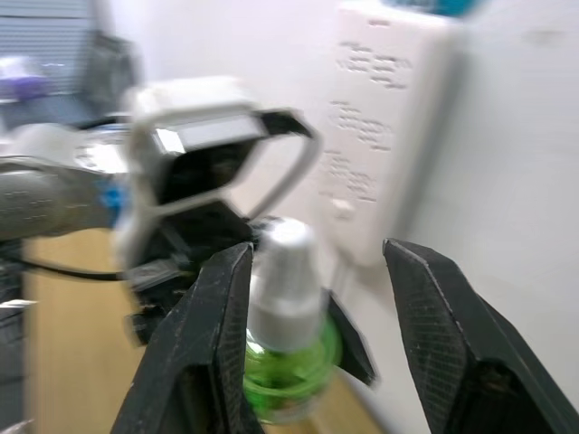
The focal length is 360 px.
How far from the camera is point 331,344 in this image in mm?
161

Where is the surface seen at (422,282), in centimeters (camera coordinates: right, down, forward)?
(2.9, 1.5, 7.7)

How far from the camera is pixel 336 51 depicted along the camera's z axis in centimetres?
25.7

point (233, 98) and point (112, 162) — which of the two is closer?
point (233, 98)

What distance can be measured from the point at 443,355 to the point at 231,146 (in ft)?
0.34

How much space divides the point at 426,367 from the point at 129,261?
165mm

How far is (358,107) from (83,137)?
19.6 centimetres

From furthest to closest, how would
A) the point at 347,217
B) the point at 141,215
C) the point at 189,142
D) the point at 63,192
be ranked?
1. the point at 347,217
2. the point at 63,192
3. the point at 141,215
4. the point at 189,142

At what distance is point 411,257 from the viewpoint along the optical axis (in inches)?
3.34

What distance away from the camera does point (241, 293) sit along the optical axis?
0.265 feet

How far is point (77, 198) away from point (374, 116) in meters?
0.21

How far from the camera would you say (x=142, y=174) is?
0.15 metres

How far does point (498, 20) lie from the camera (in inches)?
7.65

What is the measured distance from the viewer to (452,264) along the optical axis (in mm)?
78

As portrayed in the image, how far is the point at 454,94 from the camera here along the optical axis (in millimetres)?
221

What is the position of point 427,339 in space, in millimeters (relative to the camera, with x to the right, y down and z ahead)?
(28, 26, 73)

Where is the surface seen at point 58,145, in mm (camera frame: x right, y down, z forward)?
(-157, -48, 236)

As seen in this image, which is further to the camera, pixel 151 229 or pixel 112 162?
pixel 112 162

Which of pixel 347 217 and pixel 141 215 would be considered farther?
pixel 347 217

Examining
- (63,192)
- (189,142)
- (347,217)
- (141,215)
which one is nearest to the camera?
(189,142)

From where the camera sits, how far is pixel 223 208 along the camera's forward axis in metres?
0.19

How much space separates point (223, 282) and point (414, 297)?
4.3cm
